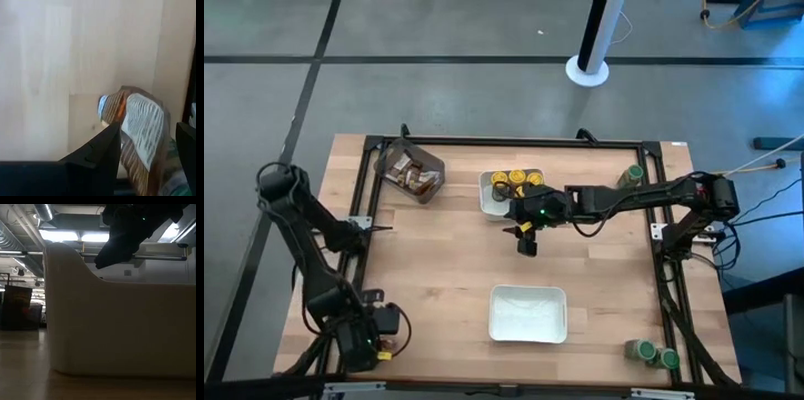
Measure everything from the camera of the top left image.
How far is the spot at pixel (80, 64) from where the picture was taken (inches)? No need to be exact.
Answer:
8 in
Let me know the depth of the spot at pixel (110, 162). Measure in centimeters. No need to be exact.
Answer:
8 cm
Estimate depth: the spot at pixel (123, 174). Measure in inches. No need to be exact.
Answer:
9 in
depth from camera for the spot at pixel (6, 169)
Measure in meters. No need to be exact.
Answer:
0.04 m
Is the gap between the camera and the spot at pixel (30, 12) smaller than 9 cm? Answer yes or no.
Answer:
no
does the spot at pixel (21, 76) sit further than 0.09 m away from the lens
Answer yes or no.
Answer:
yes
